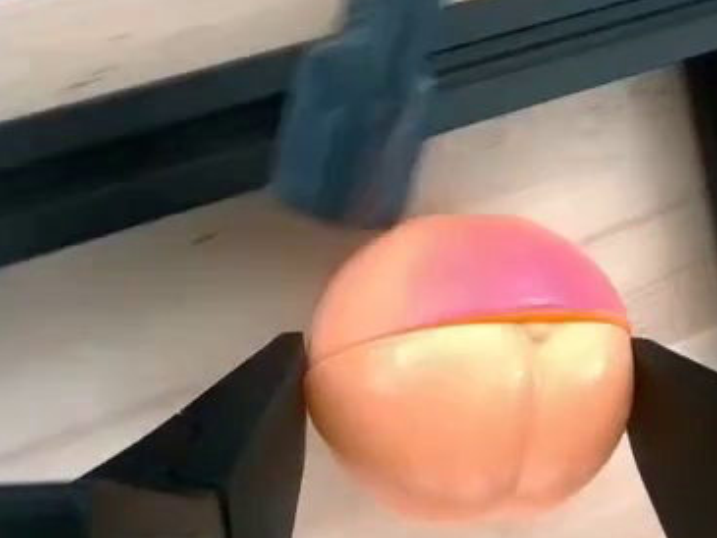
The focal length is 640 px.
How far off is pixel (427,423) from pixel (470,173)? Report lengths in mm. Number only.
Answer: 65
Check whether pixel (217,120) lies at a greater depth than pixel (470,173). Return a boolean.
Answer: false
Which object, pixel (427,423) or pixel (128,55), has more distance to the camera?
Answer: pixel (128,55)
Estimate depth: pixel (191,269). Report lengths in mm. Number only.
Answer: 126
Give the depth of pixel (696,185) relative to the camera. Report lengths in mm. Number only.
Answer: 145
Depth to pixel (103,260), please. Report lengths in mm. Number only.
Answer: 123
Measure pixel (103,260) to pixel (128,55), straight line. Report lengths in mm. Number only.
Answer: 37
